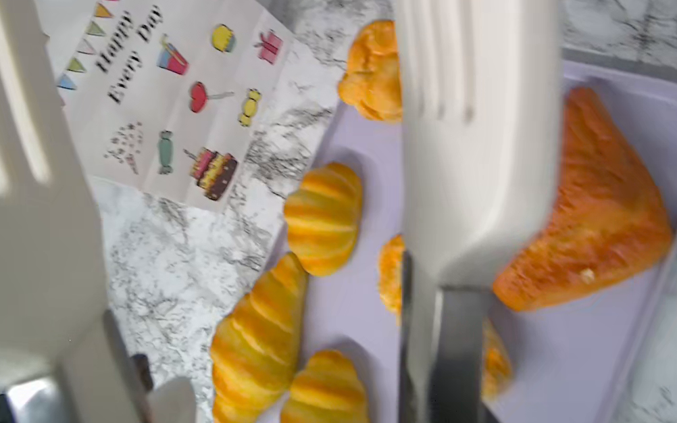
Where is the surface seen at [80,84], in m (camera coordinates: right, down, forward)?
(-0.208, -0.095, 0.334)

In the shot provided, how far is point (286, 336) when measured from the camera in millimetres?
402

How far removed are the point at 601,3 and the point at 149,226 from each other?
516mm

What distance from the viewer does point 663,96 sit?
31.7 cm

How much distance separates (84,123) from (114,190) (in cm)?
28.8

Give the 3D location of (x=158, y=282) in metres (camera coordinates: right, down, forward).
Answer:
(-0.213, 0.075, 0.534)

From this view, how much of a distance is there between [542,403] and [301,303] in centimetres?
18.8

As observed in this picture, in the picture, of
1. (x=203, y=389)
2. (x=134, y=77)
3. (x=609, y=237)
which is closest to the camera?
(x=609, y=237)

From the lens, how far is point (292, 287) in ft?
1.36

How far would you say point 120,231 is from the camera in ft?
1.93

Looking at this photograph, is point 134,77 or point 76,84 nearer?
point 76,84

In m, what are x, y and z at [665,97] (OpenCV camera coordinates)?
(0.214, -0.073, 0.316)

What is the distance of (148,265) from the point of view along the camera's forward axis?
54.9cm

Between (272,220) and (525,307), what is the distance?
24.0 centimetres

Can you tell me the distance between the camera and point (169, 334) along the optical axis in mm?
509

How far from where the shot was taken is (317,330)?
419 millimetres

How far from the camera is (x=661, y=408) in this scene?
0.995ft

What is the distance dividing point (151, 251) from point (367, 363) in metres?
0.30

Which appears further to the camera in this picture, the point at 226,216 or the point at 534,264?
the point at 226,216

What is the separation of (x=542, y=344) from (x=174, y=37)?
364 millimetres

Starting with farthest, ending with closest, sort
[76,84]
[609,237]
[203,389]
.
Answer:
1. [203,389]
2. [76,84]
3. [609,237]

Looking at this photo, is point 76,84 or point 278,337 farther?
point 278,337

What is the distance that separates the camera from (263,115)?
1.637ft
